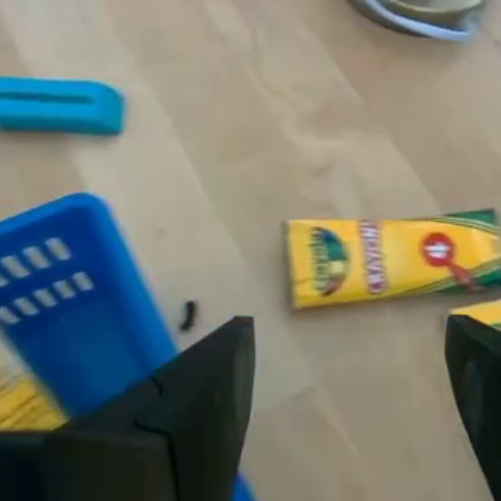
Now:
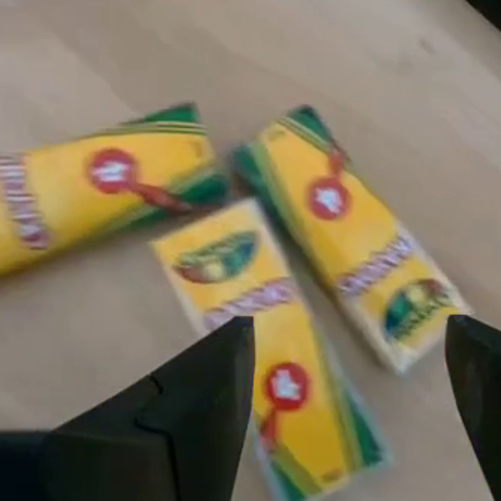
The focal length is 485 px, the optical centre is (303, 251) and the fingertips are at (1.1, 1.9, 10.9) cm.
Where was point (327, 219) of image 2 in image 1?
out of view
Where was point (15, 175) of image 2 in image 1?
[372, 236]
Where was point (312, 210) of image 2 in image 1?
out of view
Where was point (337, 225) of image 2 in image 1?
out of view
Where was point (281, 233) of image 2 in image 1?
out of view
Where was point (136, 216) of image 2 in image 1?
[442, 287]
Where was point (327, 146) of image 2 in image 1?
out of view
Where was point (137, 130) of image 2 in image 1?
[457, 223]
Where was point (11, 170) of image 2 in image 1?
[369, 232]
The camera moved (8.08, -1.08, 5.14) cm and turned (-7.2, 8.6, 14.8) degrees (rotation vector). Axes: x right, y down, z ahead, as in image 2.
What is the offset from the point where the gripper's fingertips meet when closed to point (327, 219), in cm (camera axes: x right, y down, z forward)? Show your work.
Same point in image 1: out of view, so can't triangulate
Depth ~ 16.2 cm
Right of the camera = (x - centre x) * depth / focal length = (327 - 303) * 16.2 / 485 = 0.8 cm
Down from the camera = (y - centre y) * depth / focal length = (219 - 251) * 16.2 / 485 = -1.1 cm
Offset = (right, down, depth) - fingertips = (0.8, -1.1, 16.2) - (1.1, 1.9, 10.9) = (-0.3, -3.0, 5.3) cm
Is that point where the fingertips would close? no
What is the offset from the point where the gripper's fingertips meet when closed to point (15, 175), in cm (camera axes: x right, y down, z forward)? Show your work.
Same point in image 1: (372, 236)
Lens distortion: small
Corrected for the turn = (372, 236) rotated by (7.2, -8.6, -14.8) degrees = (286, 167)
Disparity in x = 286 - 15 = 271 px
Pixels from centre = 286 - 303 = -17 px
Depth = (focal length * move right - pixels from centre * move ahead) / disparity = (485 * 8.08 - (-17) * 5.14) / 271 = (3918.8 - (-87.38)) / 271 = 4006.18 / 271 = 14.8 cm
Right of the camera = (x - centre x) * depth / focal length = (15 - 303) * 14.8 / 485 = -8.8 cm
Down from the camera = (y - centre y) * depth / focal length = (175 - 251) * 14.8 / 485 = -2.3 cm
Offset = (right, down, depth) - fingertips = (-8.8, -2.3, 14.8) - (1.1, 1.9, 10.9) = (-9.9, -4.2, 3.9) cm
Is that point where the fingertips would close? no
